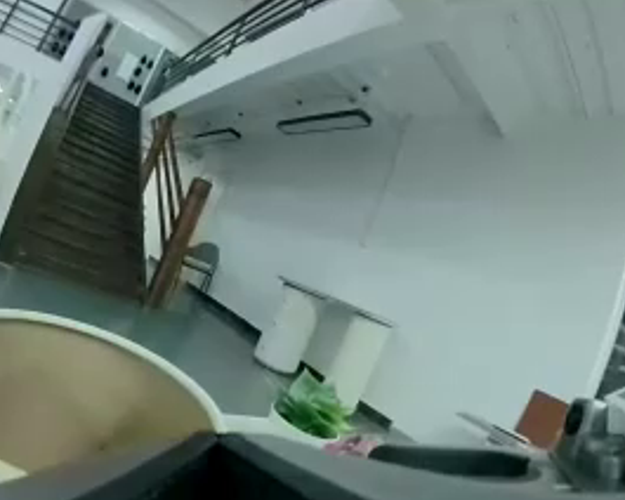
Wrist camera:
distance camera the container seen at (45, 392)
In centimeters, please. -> It's roughly 20.4 centimeters from the lens.
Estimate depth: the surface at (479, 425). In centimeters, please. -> Somewhere near 180.1 centimeters.
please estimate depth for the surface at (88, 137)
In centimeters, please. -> Close to 350.2 centimeters.
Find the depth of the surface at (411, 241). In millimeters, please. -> Estimated at 2832 millimeters.
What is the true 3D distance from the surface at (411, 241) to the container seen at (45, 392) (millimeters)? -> The distance is about 2804 millimeters.
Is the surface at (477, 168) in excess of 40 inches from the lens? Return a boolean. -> True
